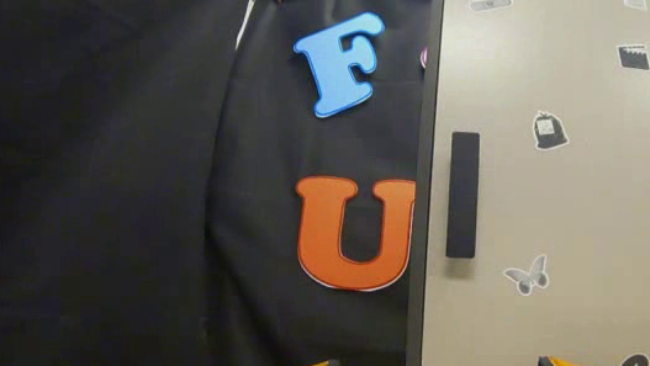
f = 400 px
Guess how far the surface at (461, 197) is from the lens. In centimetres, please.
39.5 centimetres
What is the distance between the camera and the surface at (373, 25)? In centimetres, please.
103.2 centimetres
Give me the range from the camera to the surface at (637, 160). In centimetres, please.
34.5 centimetres
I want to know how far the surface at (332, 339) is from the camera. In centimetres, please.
84.4 centimetres
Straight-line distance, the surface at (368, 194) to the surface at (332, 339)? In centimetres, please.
38.9 centimetres
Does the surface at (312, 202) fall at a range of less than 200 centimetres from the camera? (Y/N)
Y
